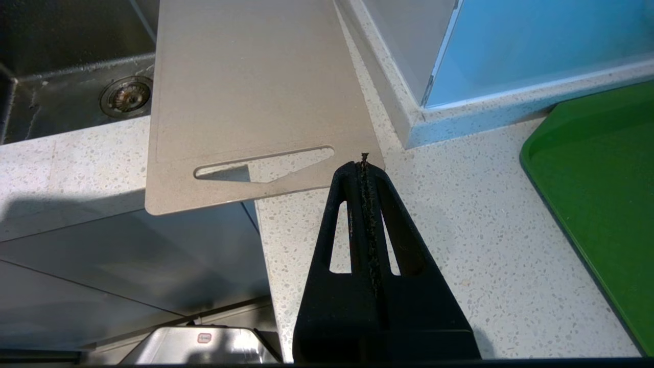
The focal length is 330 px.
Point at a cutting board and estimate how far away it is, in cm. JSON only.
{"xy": [257, 96], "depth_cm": 39.7}
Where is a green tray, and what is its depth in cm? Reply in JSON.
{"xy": [586, 155], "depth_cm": 36.8}
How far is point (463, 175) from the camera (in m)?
0.35
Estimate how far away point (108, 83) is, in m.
0.73
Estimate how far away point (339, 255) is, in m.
0.31
